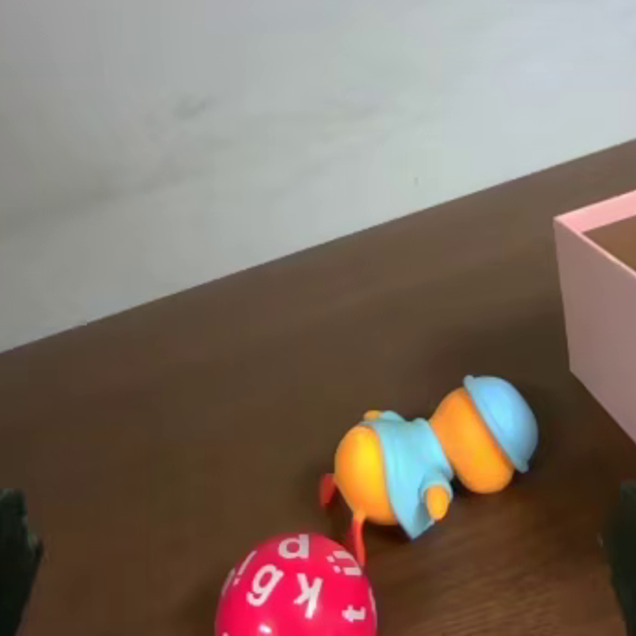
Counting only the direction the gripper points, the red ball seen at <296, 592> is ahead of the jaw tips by 7.5 centimeters.
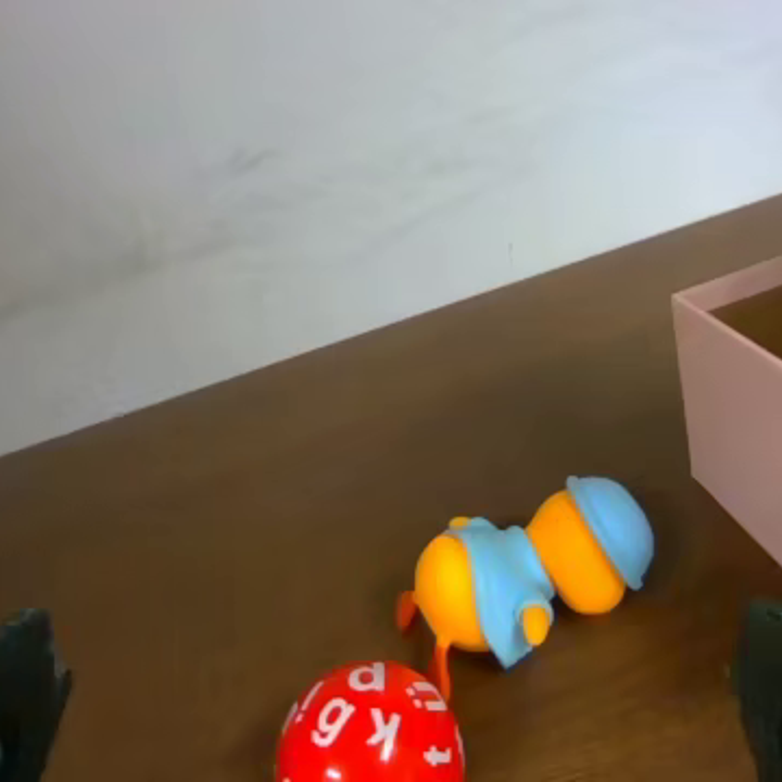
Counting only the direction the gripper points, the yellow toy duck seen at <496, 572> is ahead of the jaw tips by 15.5 centimeters.
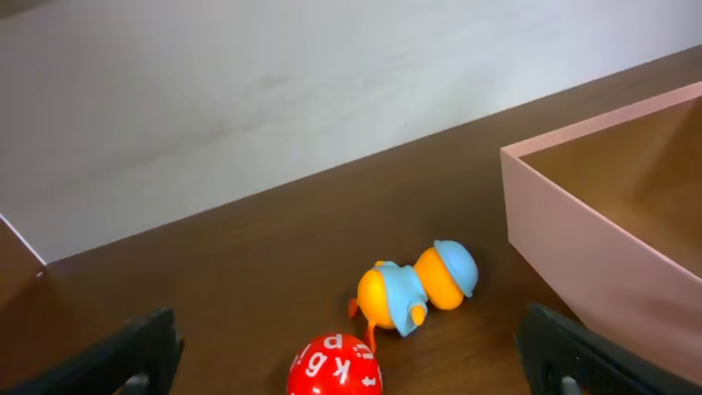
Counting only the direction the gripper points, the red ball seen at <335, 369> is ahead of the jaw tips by 7.5 centimeters.
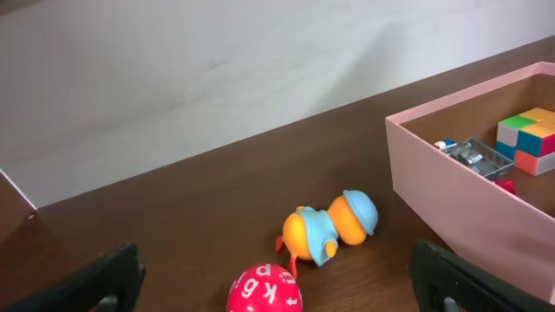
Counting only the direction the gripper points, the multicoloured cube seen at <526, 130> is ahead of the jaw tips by 21.0 centimeters.
